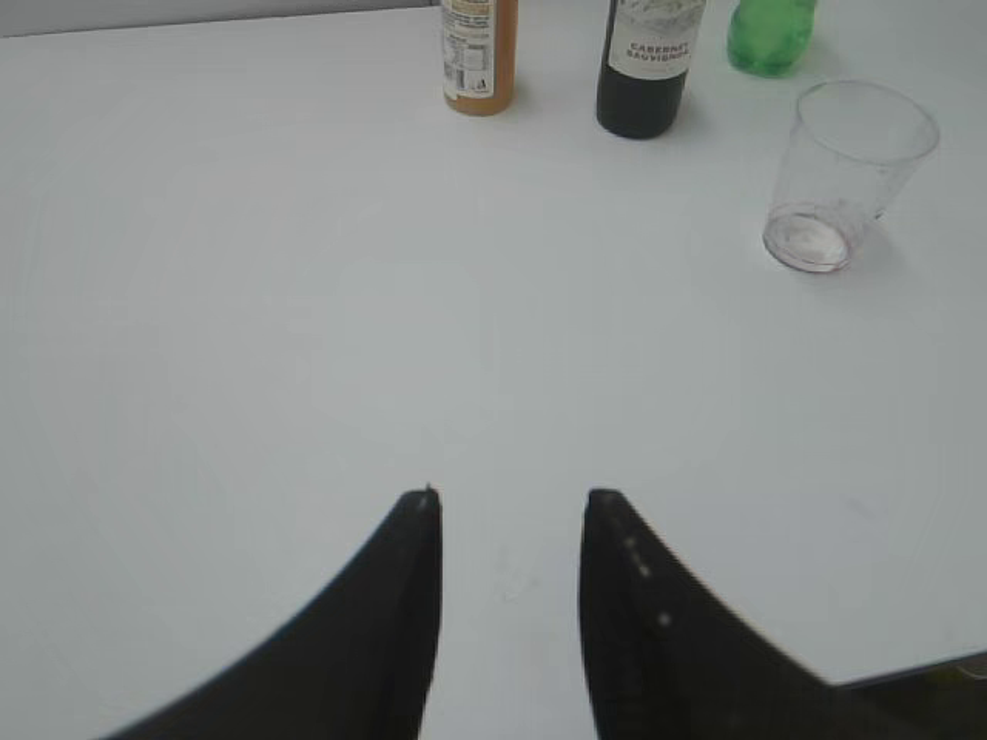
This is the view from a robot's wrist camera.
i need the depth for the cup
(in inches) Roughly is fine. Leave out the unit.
15
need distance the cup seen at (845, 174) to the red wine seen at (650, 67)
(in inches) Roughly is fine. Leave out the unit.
6
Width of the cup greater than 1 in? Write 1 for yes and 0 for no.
1
